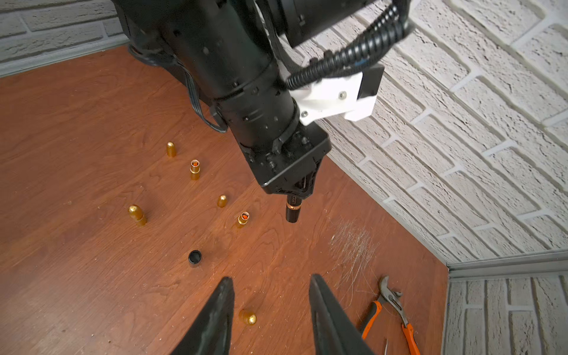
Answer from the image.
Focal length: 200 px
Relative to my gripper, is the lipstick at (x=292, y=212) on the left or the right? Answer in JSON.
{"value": "right"}
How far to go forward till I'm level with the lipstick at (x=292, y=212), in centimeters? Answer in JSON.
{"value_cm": 16.1}
